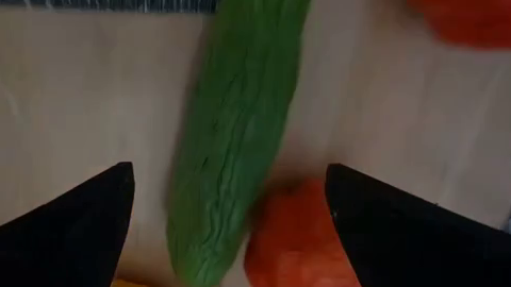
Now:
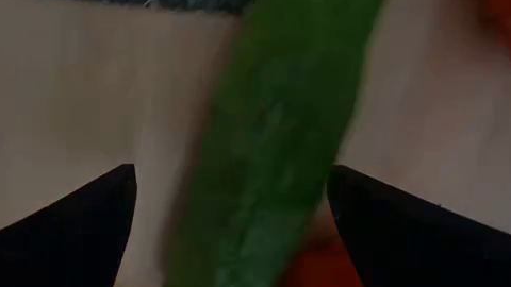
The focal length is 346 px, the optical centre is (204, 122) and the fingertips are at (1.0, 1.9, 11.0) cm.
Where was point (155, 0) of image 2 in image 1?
[147, 6]
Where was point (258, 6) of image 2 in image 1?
[224, 6]
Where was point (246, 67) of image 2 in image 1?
[218, 52]
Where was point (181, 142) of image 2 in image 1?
[175, 111]
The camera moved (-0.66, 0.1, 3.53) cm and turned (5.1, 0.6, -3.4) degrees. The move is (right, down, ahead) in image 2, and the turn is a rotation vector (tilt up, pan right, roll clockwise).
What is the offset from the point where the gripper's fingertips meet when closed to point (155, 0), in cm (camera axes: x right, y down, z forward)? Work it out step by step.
In image 1: (147, 6)
Lens distortion: small
With the camera's turn undone = (147, 6) rotated by (-5.1, -0.6, 3.4) degrees = (151, 36)
Shift in y = 36 - 0 = 36 px
Pixels from centre = 36 - 122 = -86 px
Depth = (focal length * move down - pixels from centre * move ahead) / shift = (346 * 0.1 - (-86) * 3.53) / 36 = (34.6 - (-303.58)) / 36 = 338.18 / 36 = 9.4 cm
Right of the camera = (x - centre x) * depth / focal length = (155 - 204) * 9.4 / 346 = -1.3 cm
Down from the camera = (y - centre y) * depth / focal length = (0 - 122) * 9.4 / 346 = -3.3 cm
Offset = (right, down, depth) - fingertips = (-1.3, -3.3, 9.4) - (1.0, 1.9, 11.0) = (-2.3, -5.2, -1.6) cm
Between the fingers? no
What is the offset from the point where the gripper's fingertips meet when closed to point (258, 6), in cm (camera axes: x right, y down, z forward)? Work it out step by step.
In image 1: (224, 6)
Lens distortion: small
With the camera's turn undone = (224, 6) rotated by (-5.1, -0.6, 3.4) degrees = (226, 41)
Shift in y = 41 - 6 = 35 px
Pixels from centre = 41 - 122 = -81 px
Depth = (focal length * move down - pixels from centre * move ahead) / shift = (346 * 0.1 - (-81) * 3.53) / 35 = (34.6 - (-285.93)) / 35 = 320.53 / 35 = 9.2 cm
Right of the camera = (x - centre x) * depth / focal length = (258 - 204) * 9.2 / 346 = 1.4 cm
Down from the camera = (y - centre y) * depth / focal length = (6 - 122) * 9.2 / 346 = -3.1 cm
Offset = (right, down, depth) - fingertips = (1.4, -3.1, 9.2) - (1.0, 1.9, 11.0) = (0.4, -5.0, -1.8) cm
Between the fingers? no
